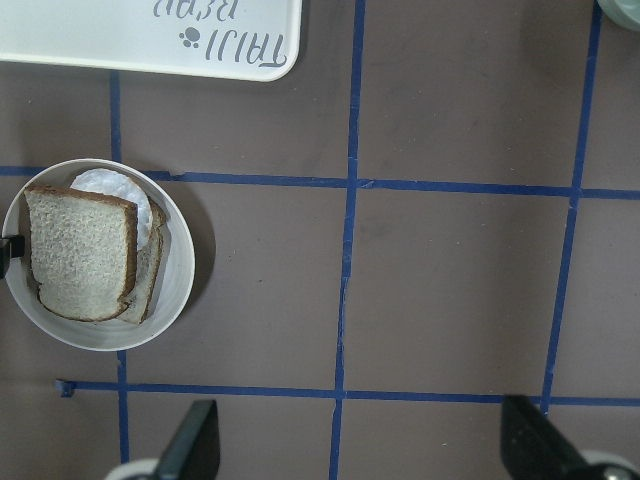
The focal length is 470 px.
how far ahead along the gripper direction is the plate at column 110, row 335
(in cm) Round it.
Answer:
Around 34 cm to go.
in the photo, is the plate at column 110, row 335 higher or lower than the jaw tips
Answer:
The plate at column 110, row 335 is higher in the photo.
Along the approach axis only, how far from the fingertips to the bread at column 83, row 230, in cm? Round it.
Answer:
29 cm or so.
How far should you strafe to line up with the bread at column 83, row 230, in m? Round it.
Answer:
That's 0.24 m to the left.
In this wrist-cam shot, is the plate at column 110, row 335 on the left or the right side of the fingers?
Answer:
Going by the photo, left.
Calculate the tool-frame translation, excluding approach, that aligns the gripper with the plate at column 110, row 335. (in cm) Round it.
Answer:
Move 24 cm to the left and 8 cm down.
